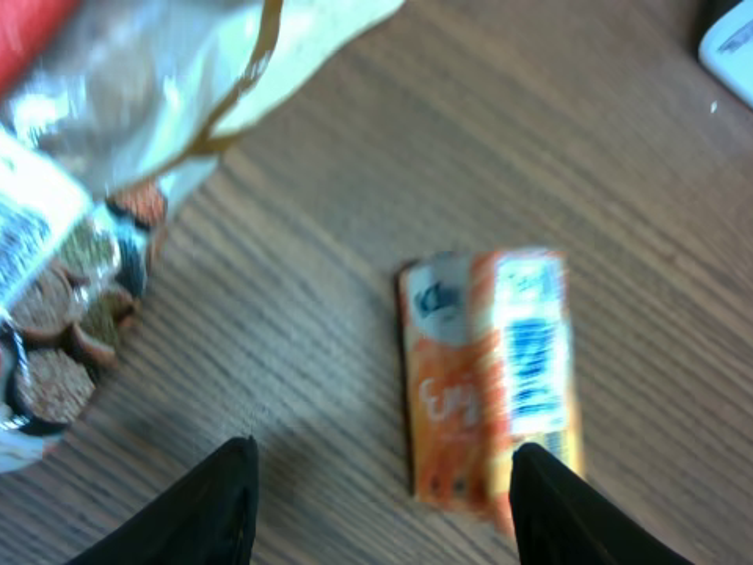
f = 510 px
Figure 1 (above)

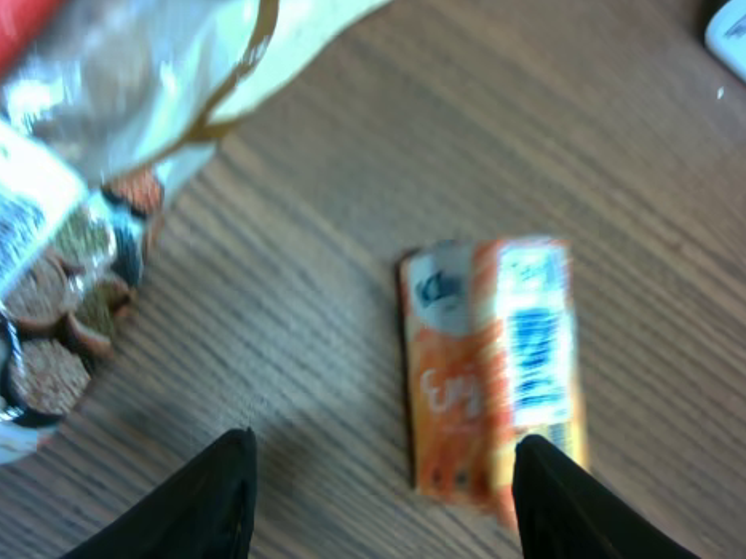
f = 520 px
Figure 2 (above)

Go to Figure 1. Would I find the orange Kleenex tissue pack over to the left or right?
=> Right
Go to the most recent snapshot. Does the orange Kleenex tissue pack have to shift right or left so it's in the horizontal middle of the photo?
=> Left
